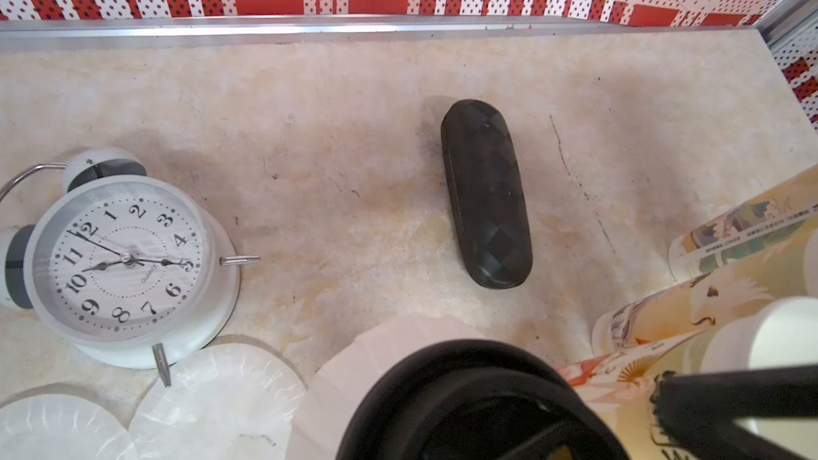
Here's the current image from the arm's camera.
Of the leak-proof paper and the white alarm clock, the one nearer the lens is the leak-proof paper.
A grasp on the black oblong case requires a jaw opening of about 6 cm.
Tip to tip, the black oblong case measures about 16 cm.
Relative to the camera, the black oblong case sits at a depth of 30 cm.
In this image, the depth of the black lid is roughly 10 cm.
